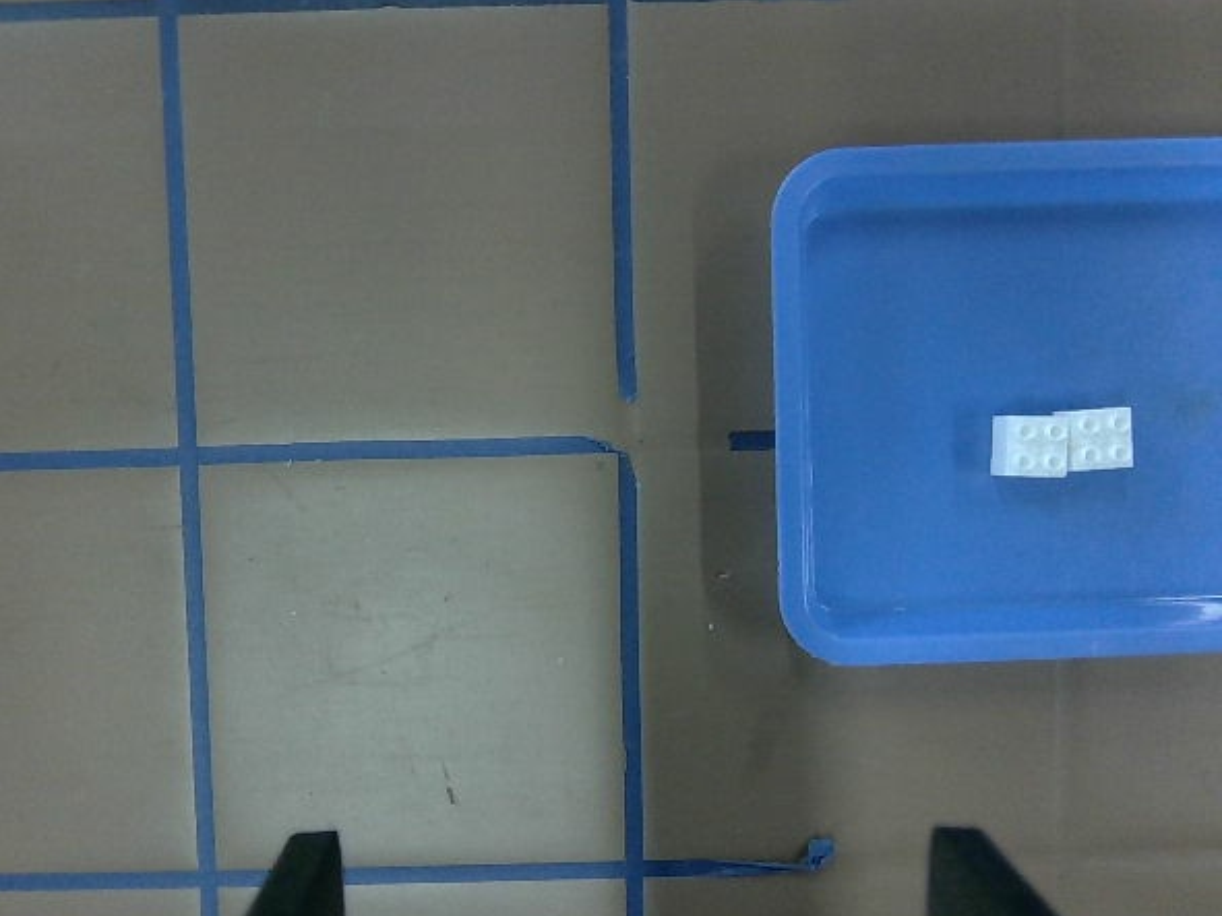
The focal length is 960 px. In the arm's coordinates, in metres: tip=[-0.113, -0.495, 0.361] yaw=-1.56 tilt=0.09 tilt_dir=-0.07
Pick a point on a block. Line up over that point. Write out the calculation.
Block: pixel (1026, 445)
Spot straight below the gripper: (589, 586)
Offset right in the image: about 0.232 m
Offset up in the image: about 0.074 m
Image right, in the arm's axes = (cos(yaw), sin(yaw)) = (cos(-1.56), sin(-1.56)) = (0.011, -1.000)
Image up, in the arm's axes = (-sin(yaw), cos(yaw)) = (1.000, 0.011)
Move = offset right * image right + offset up * image up = 0.232 * (0.011, -1.000) + 0.074 * (1.000, 0.011) = (0.077, -0.231) m
New position = tip + move = (-0.113, -0.495) + (0.077, -0.231) = (-0.036, -0.726) m
Length of the move = sqrt(0.077^2 + (-0.231)^2) = 0.243 m
Lined up before the move (within 0.02 m)? 0.243 >= 0.02, so no
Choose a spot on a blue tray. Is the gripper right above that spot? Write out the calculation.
Blue tray: pixel (962, 284)
Spot straight below the gripper: (589, 586)
Offset right in the image: about 0.205 m
Offset up in the image: about 0.162 m
Image right, in the arm's axes = (cos(yaw), sin(yaw)) = (cos(-1.56), sin(-1.56)) = (0.011, -1.000)
Image up, in the arm's axes = (-sin(yaw), cos(yaw)) = (1.000, 0.011)
Move = offset right * image right + offset up * image up = 0.205 * (0.011, -1.000) + 0.162 * (1.000, 0.011) = (0.164, -0.203) m
New position = tip + move = (-0.113, -0.495) + (0.164, -0.203) = (0.051, -0.698) m
Length of the move = sqrt(0.164^2 + (-0.203)^2) = 0.261 m
Lined up (within 0.02 m)? 0.261 >= 0.02, so no
